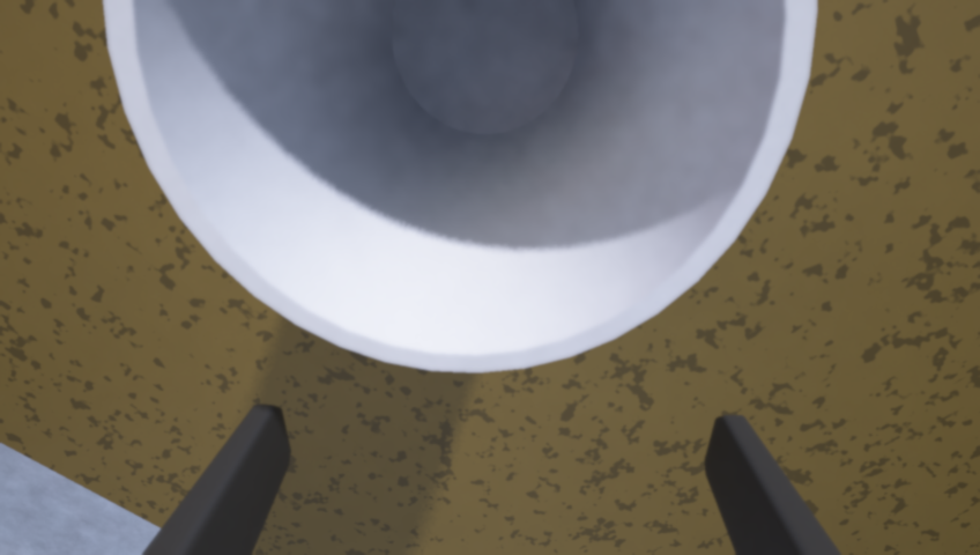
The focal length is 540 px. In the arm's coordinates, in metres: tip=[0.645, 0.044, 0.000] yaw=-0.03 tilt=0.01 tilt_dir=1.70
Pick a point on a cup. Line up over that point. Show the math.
Cup: pixel (463, 157)
Going straight down, the gripper lands at: (500, 271)
Gap right in the image ≈ -0.008 m
Gap up in the image ≈ 0.042 m
Image right, in the arm's axes = (cos(yaw), sin(yaw)) = (cos(-0.03), sin(-0.03)) = (1.000, -0.030)
Image up, in the arm's axes = (-sin(yaw), cos(yaw)) = (0.030, 1.000)
Move = gap right × image right + gap up × image up = -0.008 × (1.000, -0.030) + 0.042 × (0.030, 1.000) = (-0.007, 0.042) m
New position = tip + move = (0.645, 0.044) + (-0.007, 0.042) = (0.638, 0.086) m
Distance to move = √((-0.007)² + 0.042²) = 0.043 m
Already lined up (within 0.02 m)? 0.043 ≥ 0.02, so no
